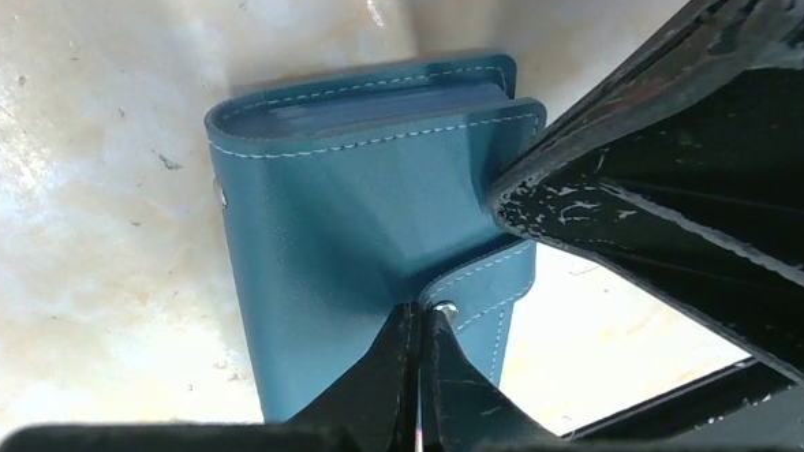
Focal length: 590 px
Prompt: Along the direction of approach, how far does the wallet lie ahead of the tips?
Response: 0.5 in

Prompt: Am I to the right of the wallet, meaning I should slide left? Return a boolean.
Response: true

